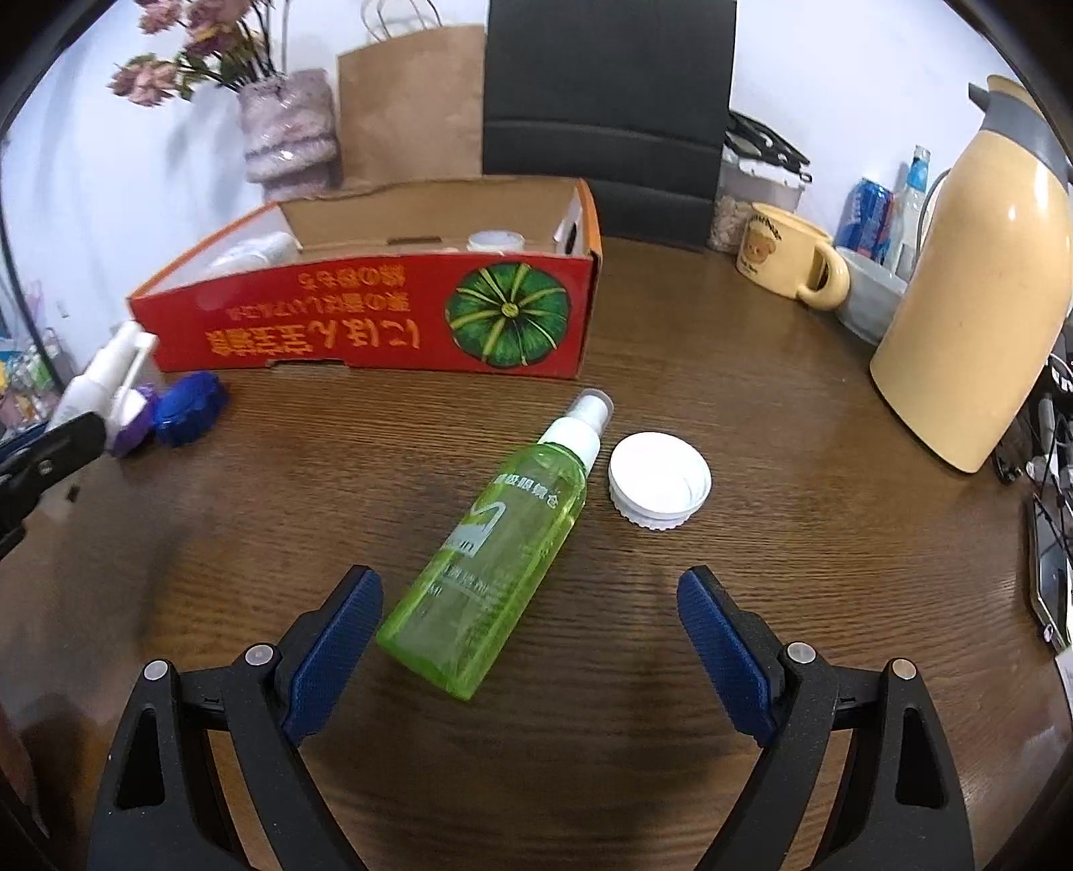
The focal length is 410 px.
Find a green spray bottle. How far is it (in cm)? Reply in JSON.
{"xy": [448, 627], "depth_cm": 9.7}
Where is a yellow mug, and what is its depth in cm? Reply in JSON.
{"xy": [788, 255], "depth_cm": 30.2}
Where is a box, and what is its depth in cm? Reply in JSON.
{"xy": [385, 285], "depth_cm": 17.4}
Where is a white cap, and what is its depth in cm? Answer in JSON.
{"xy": [661, 479], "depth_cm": 14.9}
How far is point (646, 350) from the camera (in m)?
0.238
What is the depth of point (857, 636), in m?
0.116
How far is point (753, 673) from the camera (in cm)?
6.4
